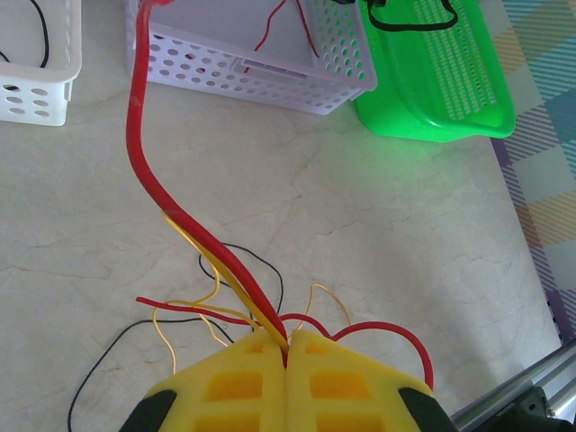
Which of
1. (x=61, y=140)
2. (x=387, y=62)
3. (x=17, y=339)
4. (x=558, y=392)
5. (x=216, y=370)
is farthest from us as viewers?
(x=558, y=392)

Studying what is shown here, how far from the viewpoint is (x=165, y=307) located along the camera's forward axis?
0.286m

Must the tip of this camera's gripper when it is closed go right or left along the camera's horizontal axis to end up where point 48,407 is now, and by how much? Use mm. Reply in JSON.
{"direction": "left", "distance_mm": 157}

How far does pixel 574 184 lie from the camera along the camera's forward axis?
0.640 meters

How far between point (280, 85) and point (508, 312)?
48.5 cm

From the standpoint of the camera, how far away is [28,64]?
0.283 meters

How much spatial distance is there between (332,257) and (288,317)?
0.288ft

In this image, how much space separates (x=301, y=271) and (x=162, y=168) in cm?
16.8

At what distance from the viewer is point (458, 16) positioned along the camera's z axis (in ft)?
1.877

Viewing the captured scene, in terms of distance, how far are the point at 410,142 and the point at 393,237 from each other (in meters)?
0.167

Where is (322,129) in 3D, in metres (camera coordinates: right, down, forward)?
(0.050, -0.110, 0.441)

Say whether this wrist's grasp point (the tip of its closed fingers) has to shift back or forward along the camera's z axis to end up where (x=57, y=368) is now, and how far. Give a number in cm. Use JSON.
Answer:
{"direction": "forward", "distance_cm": 14.7}

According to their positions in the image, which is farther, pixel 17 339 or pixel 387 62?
pixel 387 62

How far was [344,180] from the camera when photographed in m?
0.435

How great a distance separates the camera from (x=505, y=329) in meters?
0.523

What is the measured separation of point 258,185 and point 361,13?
0.244 meters

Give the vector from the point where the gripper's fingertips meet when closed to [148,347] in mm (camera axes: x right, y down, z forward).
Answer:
(-105, 66, 180)

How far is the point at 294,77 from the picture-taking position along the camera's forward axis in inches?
13.36

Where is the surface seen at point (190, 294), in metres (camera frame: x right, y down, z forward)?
(-0.079, 0.066, 0.301)

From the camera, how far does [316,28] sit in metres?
0.468

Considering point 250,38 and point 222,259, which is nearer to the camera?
point 222,259

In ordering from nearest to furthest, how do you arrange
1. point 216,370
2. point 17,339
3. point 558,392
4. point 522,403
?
point 216,370 → point 17,339 → point 522,403 → point 558,392

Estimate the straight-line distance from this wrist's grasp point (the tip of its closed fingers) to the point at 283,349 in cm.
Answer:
1.5

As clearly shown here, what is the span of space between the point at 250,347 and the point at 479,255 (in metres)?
0.557

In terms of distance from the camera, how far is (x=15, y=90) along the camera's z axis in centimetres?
22.7

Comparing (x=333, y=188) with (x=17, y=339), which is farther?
(x=333, y=188)

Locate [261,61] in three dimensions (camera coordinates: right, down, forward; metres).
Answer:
(-0.019, -0.136, 0.308)
